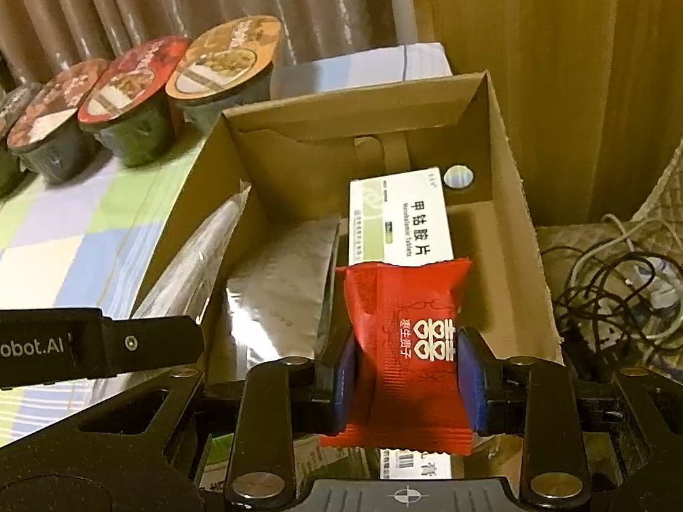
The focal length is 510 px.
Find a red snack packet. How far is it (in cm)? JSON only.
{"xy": [406, 405], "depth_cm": 13.2}
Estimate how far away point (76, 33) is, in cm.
127.6
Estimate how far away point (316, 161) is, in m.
0.41
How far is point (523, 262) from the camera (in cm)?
27.8
